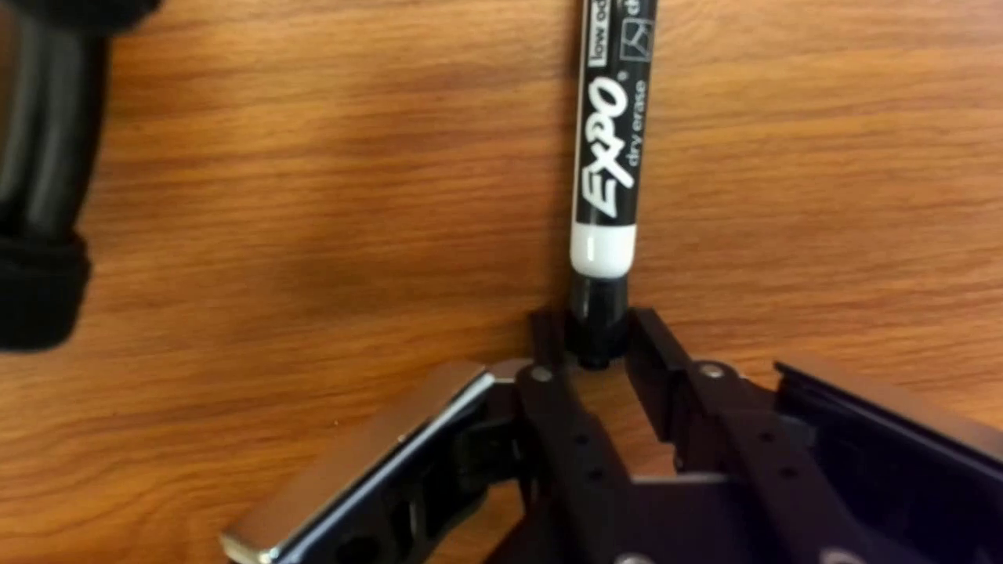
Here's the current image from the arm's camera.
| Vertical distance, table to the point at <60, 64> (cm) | 1.9 |
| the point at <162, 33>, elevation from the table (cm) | 0.0 |
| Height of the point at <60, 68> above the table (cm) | 1.9 |
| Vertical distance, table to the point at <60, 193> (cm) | 1.9 |
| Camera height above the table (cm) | 17.3 |
